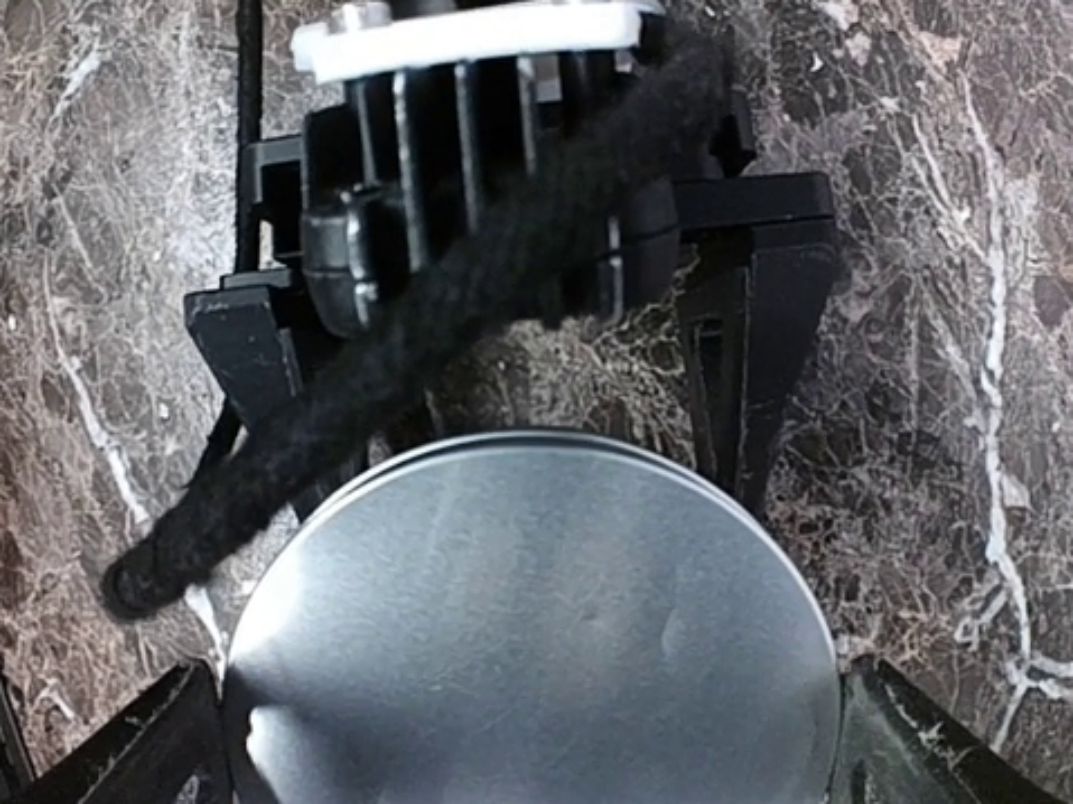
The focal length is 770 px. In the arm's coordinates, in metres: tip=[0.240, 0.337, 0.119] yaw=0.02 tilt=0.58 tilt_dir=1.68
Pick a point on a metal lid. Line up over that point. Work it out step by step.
Metal lid: pixel (529, 643)
Spot straight below the gripper: (528, 711)
Gap right in the picture ≈ 0.001 m
Gap up in the picture ≈ 0.011 m
Picture right, in the arm's axes = (cos(yaw), sin(yaw)) = (cos(0.02), sin(0.02)) = (1.000, 0.020)
Picture up, in the arm's axes = (-sin(yaw), cos(yaw)) = (-0.020, 1.000)
Move = gap right · picture right + gap up · picture up = 0.001 · (1.000, 0.020) + 0.011 · (-0.020, 1.000) = (0.001, 0.011) m
Target = tip + move = (0.240, 0.337) + (0.001, 0.011) = (0.241, 0.348) m
Distance to move = √(0.001² + 0.011²) = 0.011 m
Lined up already (within 0.02 m)? 0.011 < 0.02, so yes
